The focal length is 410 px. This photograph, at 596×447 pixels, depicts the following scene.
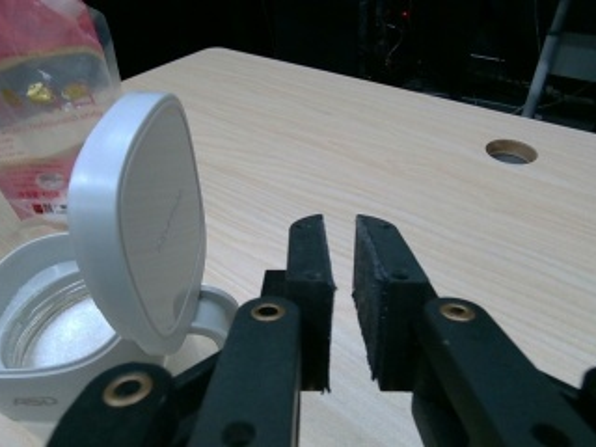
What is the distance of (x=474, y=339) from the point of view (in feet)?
0.203

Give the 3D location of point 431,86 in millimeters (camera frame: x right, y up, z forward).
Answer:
(618, 635, 1859)

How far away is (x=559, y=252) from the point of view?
0.988 feet

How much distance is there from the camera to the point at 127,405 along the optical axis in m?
0.054

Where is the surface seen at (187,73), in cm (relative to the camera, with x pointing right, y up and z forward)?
(-17.2, 23.3, 63.1)

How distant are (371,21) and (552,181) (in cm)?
159.1

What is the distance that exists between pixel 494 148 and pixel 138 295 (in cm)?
42.0

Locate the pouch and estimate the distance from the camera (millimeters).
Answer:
(13, 84), 288 millimeters

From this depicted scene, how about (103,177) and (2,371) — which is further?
(2,371)

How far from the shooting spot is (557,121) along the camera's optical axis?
1535 mm

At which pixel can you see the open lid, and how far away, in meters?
(138, 218), 0.112 meters

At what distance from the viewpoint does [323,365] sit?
8.1 centimetres

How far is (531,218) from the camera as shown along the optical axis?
331mm

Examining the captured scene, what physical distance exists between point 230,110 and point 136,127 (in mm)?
431

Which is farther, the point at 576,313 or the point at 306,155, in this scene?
the point at 306,155

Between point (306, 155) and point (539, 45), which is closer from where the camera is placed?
point (306, 155)

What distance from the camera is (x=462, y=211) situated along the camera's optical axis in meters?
0.345

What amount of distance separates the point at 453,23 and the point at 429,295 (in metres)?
1.762

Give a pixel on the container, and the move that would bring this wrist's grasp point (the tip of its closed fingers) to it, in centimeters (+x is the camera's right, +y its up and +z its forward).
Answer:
(51, 345), offset (-12.1, -4.8, 6.9)

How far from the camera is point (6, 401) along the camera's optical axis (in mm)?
149
